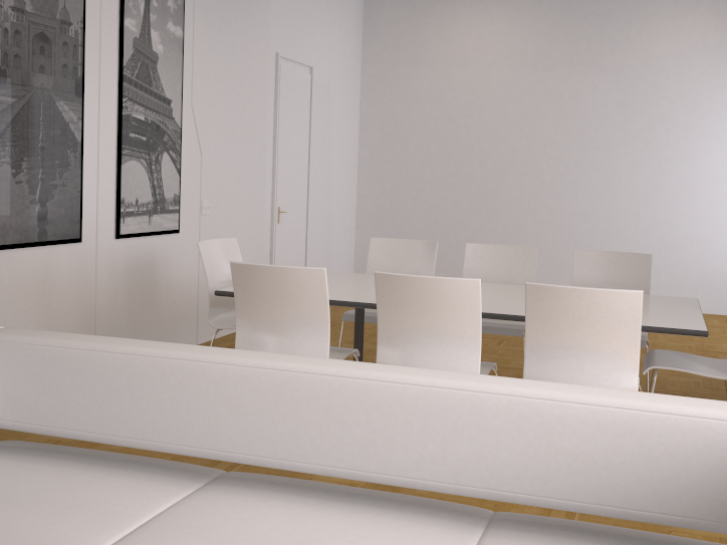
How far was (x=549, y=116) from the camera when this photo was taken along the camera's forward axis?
9.86 meters

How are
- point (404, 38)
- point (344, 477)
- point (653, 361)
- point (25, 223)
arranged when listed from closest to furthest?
point (344, 477) < point (653, 361) < point (25, 223) < point (404, 38)

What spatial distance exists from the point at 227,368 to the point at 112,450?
2209 mm

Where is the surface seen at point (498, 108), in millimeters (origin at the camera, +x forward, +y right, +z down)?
(10033, 1537, -1863)

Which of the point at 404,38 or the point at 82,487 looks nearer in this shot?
the point at 82,487

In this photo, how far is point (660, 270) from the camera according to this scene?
964cm

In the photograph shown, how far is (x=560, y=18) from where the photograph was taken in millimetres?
9718

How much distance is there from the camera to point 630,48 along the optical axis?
9.52 meters

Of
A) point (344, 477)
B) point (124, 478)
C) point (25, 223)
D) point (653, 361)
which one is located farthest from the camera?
point (25, 223)

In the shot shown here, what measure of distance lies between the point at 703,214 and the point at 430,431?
8.15 metres

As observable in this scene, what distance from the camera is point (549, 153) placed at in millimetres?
9896

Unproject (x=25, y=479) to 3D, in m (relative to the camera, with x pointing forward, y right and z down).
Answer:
(2.35, -0.87, 0.53)

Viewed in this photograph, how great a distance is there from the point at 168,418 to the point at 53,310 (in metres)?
3.15

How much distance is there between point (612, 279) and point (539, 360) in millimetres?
1956

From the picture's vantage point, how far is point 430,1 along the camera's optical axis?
1016cm

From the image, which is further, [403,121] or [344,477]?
[403,121]

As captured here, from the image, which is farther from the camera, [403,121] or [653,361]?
[403,121]

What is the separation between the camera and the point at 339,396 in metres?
2.22

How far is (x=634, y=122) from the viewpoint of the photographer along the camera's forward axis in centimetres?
957

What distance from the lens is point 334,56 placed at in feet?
31.7

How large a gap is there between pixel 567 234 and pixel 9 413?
26.7 feet

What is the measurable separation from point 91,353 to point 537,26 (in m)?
8.37

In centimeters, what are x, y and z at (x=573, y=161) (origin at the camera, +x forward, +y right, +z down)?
(982, 234, -124)
